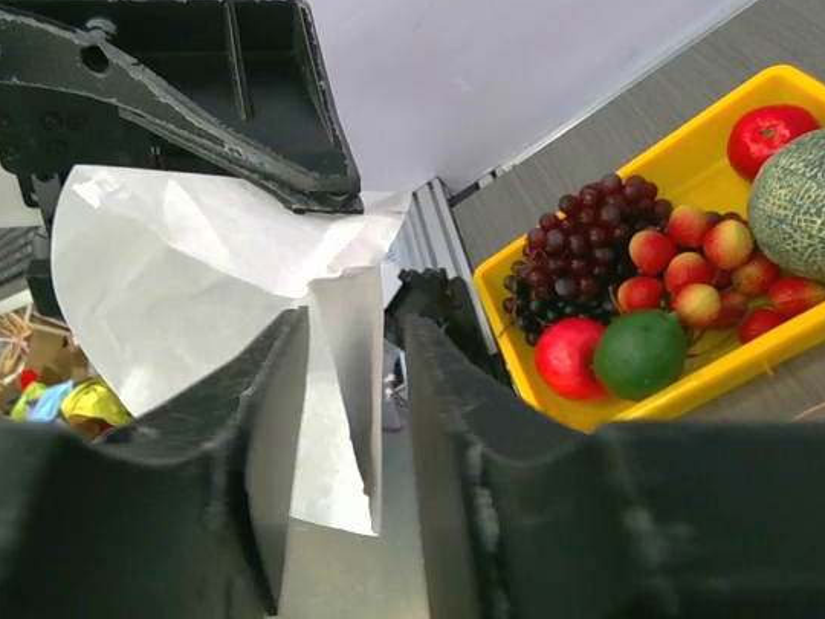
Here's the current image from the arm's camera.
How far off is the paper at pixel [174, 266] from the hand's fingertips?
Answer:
Distance is 2.3 inches.
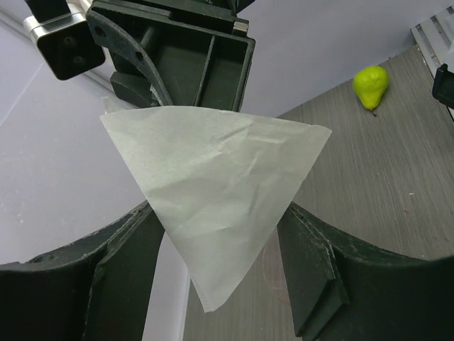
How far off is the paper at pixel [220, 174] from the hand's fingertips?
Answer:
Distance is 1.4 inches.
